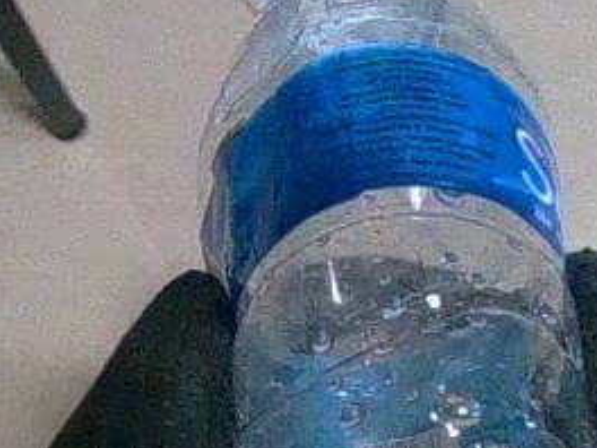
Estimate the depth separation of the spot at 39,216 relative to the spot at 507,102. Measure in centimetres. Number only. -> 61.8
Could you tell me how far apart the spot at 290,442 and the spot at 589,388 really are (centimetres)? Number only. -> 2.6
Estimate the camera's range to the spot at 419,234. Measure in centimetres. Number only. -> 8.3
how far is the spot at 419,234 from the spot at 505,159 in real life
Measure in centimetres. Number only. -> 1.5
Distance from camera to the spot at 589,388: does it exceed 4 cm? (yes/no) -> Yes
